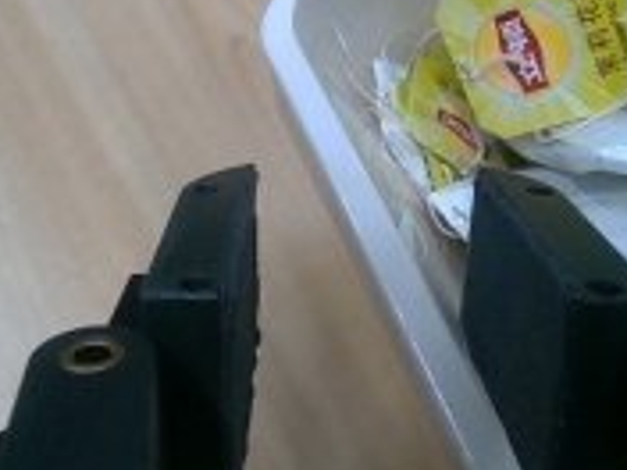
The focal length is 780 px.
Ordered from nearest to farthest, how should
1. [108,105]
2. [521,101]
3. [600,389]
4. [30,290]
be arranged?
[600,389], [521,101], [30,290], [108,105]

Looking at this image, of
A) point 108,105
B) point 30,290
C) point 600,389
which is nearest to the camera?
point 600,389

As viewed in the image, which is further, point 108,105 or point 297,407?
point 108,105

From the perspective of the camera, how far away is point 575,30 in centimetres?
13.7

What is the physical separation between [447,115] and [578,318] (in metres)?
0.09

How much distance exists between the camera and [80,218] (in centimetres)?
18.0

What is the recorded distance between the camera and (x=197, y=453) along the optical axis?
0.08 meters

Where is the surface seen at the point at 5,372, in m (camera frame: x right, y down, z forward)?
(-0.064, 0.028, 0.160)

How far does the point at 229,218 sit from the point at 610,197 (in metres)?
0.08

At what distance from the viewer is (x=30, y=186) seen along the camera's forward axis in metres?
0.18

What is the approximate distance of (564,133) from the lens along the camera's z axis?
138 mm

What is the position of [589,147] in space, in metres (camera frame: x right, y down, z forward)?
(0.048, -0.015, 0.136)

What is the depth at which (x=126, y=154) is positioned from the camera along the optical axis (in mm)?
190

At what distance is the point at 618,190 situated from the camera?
0.14 meters

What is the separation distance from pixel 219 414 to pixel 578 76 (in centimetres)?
9.4

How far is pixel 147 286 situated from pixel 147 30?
0.505 ft

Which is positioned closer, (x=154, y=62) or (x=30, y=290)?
(x=30, y=290)

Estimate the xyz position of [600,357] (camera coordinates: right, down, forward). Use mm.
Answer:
(27, 11, 74)

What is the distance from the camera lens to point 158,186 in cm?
18.5

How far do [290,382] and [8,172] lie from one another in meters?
0.09

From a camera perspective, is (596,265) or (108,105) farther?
(108,105)

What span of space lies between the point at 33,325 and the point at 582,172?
0.12m

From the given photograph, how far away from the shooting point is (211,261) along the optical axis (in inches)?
3.14
